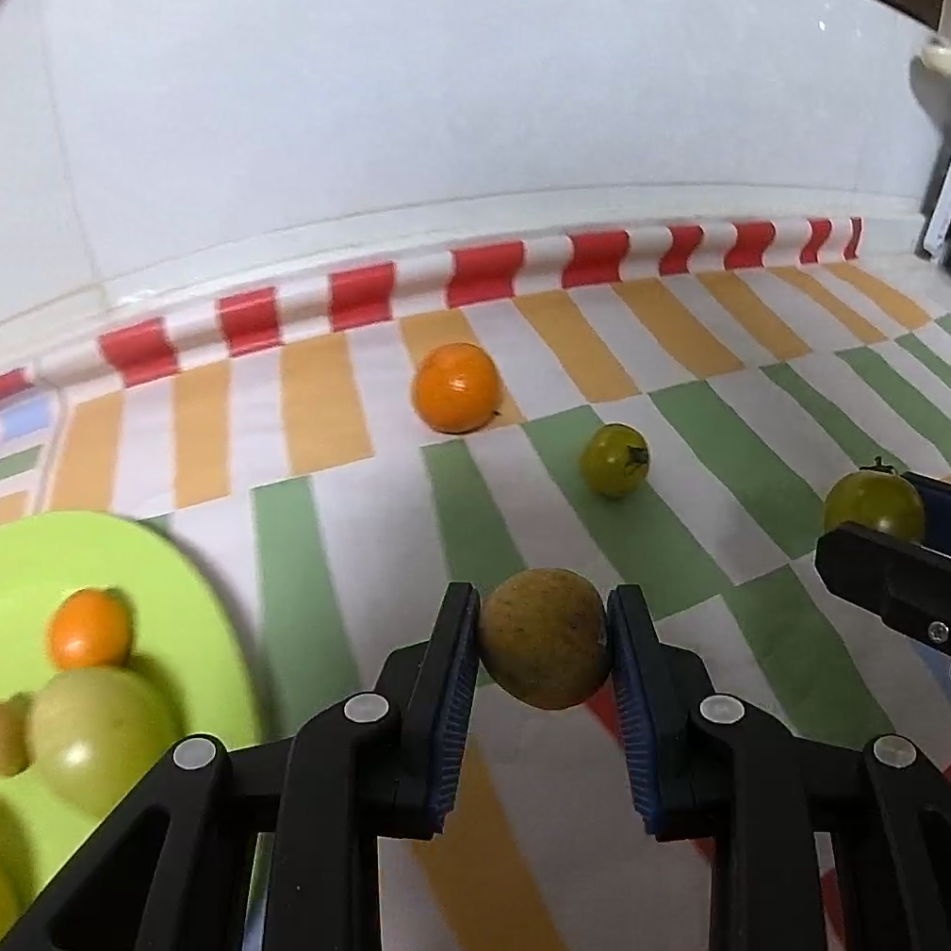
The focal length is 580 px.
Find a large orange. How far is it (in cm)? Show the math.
Location: (457, 385)
Endpoints: (457, 342), (457, 434)
Size in pixels = 434 - 342 = 92 px
Physical size ~ 4.0 cm
Depth = focal length * physical size / size in pixels = 580 * 4.0 / 92 = 25.2 cm
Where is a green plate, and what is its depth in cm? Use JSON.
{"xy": [55, 551], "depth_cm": 17.6}
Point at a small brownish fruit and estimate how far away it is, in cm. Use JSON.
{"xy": [541, 636], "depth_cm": 10.3}
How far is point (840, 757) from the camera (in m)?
0.070
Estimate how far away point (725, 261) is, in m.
0.401
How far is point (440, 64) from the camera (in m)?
0.255
